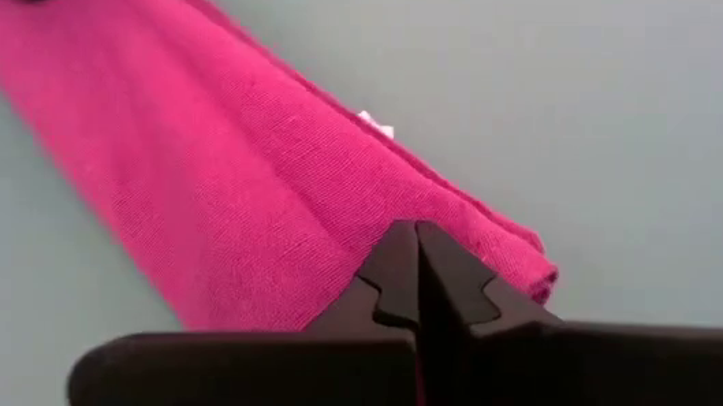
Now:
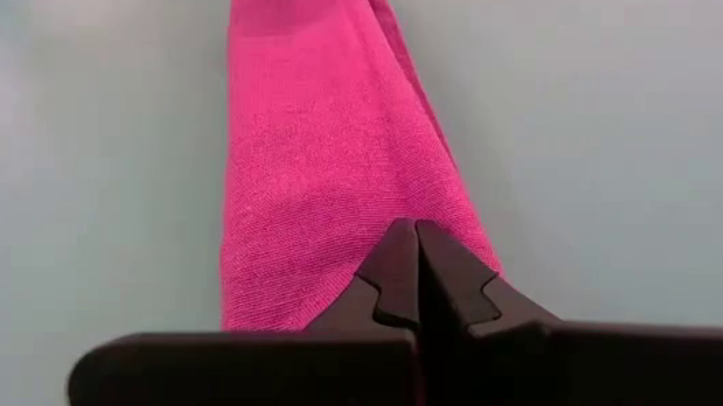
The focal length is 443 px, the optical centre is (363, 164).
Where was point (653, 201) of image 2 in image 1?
[698, 317]
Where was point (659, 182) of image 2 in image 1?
[703, 291]
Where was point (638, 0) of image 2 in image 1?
[676, 20]
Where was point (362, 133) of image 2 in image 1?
hidden
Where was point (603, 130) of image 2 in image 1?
[645, 219]
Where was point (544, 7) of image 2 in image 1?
[573, 29]
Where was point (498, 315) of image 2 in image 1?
on the gripper
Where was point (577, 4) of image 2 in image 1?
[609, 25]
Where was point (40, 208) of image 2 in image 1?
out of view
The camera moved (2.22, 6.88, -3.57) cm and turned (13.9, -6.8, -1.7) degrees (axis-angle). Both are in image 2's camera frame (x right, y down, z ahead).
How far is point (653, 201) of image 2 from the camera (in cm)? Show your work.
In image 1: (698, 317)
Lens distortion: small
Corrected for the turn = (698, 317) rotated by (-13.9, 6.8, 1.7) degrees = (839, 494)
Parallax in y = 494 - 201 = 293 px
Pixels from centre = 494 - 164 = 330 px
Depth = (focal length · move down - pixels from centre · move ahead) / parallax = (443 · 6.88 - 330 · (-3.57)) / 293 = (3047.84 - (-1178.1)) / 293 = 4225.94 / 293 = 14.4 cm
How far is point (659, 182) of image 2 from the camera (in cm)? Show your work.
In image 1: (703, 291)
Lens distortion: small
Corrected for the turn = (703, 291) rotated by (-13.9, 6.8, 1.7) degrees = (839, 457)
Parallax in y = 457 - 182 = 275 px
Pixels from centre = 457 - 164 = 293 px
Depth = (focal length · move down - pixels from centre · move ahead) / parallax = (443 · 6.88 - 293 · (-3.57)) / 275 = (3047.84 - (-1046.01)) / 275 = 4093.85 / 275 = 14.9 cm
